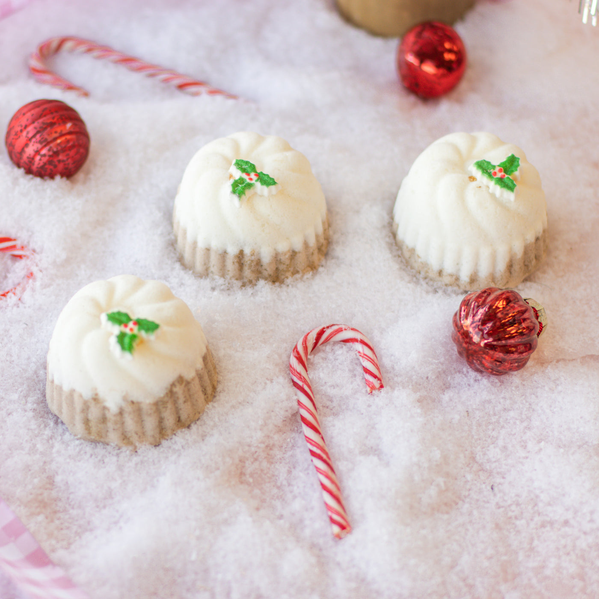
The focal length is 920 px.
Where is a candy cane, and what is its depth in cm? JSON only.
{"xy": [312, 414], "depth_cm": 35.6}
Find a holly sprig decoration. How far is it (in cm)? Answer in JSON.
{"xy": [130, 329], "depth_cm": 32.9}
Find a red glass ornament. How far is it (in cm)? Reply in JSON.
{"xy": [497, 330], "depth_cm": 35.4}
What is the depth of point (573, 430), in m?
0.361
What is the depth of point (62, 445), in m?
0.350
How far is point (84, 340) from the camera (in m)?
0.331
